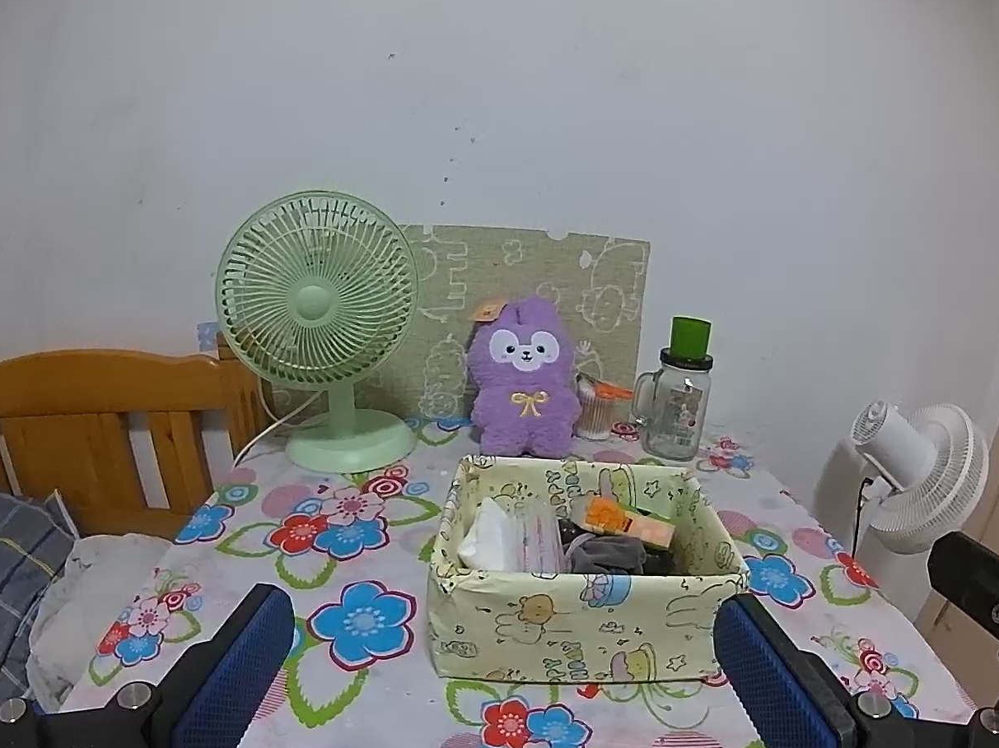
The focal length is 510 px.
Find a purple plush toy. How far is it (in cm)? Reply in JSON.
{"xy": [520, 357], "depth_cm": 63.6}
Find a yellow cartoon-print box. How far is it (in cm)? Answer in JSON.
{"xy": [493, 624], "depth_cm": 28.4}
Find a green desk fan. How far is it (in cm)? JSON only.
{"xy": [319, 276], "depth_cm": 45.1}
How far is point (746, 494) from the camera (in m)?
0.574
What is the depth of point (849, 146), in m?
0.610
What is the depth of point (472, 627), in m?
0.285
